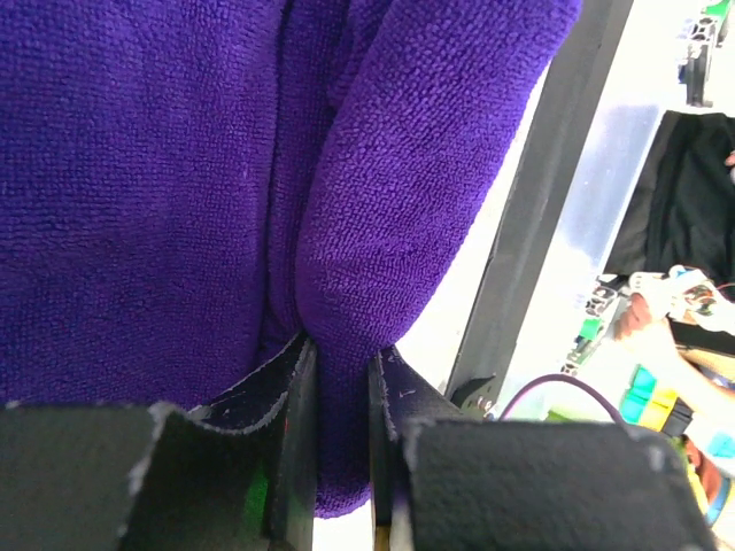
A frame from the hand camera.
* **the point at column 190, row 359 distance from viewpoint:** 119 millimetres
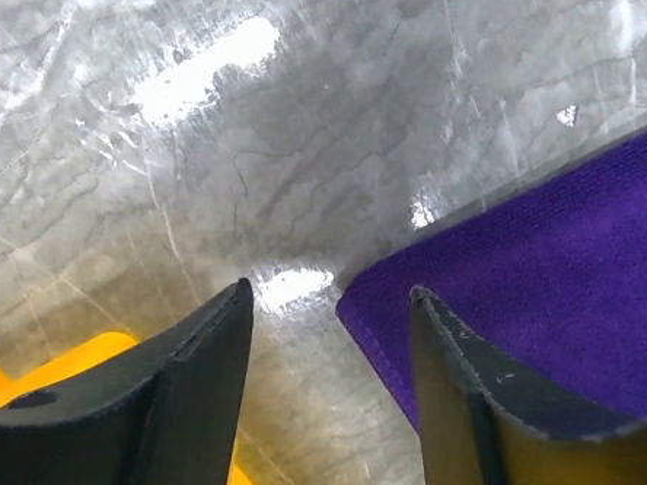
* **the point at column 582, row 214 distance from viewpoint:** 166 millimetres
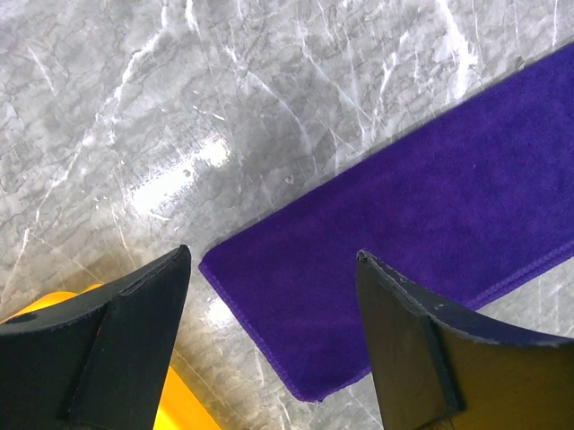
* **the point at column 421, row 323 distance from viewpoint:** 78 millimetres
